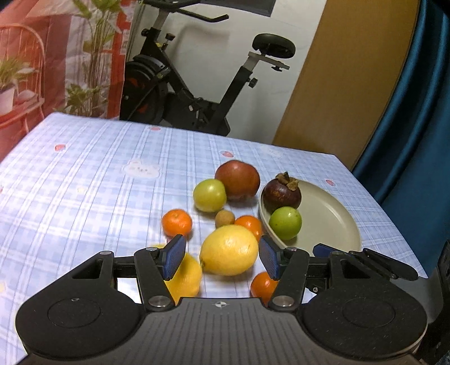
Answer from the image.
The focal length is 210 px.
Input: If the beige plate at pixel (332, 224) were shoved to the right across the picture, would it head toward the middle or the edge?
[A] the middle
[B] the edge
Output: B
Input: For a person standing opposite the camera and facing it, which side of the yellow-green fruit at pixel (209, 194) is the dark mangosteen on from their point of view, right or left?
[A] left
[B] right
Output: A
